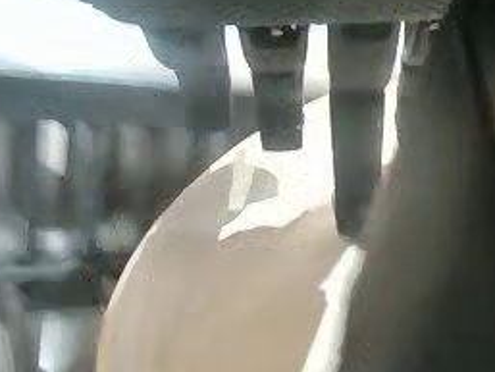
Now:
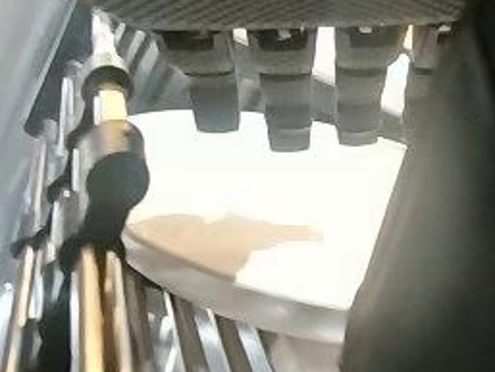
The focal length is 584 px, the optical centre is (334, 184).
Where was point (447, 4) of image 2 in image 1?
on the gripper
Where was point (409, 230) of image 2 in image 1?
moved
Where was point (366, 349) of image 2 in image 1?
on the gripper
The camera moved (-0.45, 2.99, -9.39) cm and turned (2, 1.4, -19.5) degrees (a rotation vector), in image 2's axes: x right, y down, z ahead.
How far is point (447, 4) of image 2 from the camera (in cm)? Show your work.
Match in image 1: it moves with the camera, so can't triangulate
Estimated depth ≈ 7.1 cm
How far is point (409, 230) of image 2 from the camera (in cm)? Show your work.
Match in image 1: it moved, so can't triangulate
Estimated depth ≈ 6.4 cm
